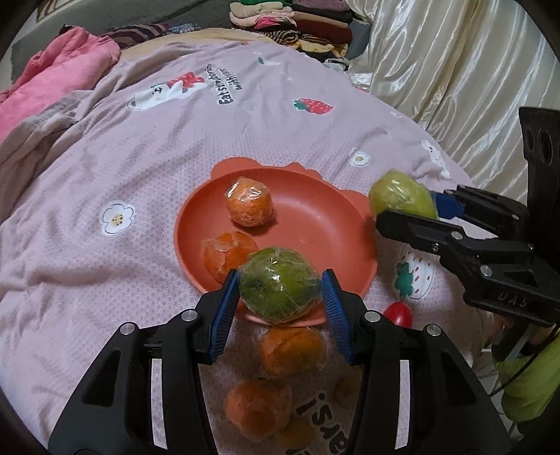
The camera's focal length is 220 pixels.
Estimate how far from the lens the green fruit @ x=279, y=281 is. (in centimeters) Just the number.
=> 10.1
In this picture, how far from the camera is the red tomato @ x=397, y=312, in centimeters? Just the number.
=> 14.5
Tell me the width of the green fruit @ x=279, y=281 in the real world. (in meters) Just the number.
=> 0.040
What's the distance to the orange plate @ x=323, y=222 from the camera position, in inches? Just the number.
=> 7.4
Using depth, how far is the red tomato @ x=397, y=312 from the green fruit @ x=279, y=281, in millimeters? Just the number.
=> 113
